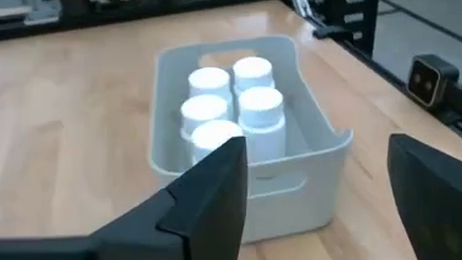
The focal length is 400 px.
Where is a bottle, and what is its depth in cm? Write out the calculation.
Pixel: (211, 134)
Endpoints: (193, 147), (234, 123)
Apparent size = sqrt((234 - 193)^2 + (147 - 123)^2) = 48 px
Physical size: about 3.4 cm
Distance = focal length * physical size / apparent size = 400 * 3.4 / 48 = 28.3 cm
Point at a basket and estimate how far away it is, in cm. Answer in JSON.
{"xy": [293, 182], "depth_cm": 26.5}
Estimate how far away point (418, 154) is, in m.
0.089
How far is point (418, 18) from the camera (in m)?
2.801
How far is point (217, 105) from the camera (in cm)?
31.6
